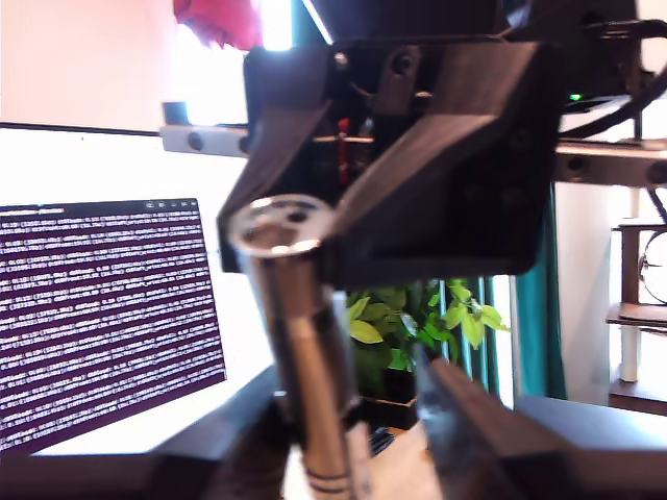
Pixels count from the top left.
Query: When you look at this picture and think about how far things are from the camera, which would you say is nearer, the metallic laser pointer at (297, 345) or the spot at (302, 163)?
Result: The metallic laser pointer at (297, 345)
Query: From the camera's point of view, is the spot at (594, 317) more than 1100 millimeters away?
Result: Yes
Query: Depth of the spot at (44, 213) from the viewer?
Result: Approximately 404 millimeters
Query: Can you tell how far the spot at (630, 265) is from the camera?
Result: Approximately 2430 millimeters
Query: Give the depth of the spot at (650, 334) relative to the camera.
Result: Approximately 2449 millimeters
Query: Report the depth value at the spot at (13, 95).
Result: Approximately 523 millimeters
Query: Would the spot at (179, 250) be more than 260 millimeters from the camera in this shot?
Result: Yes
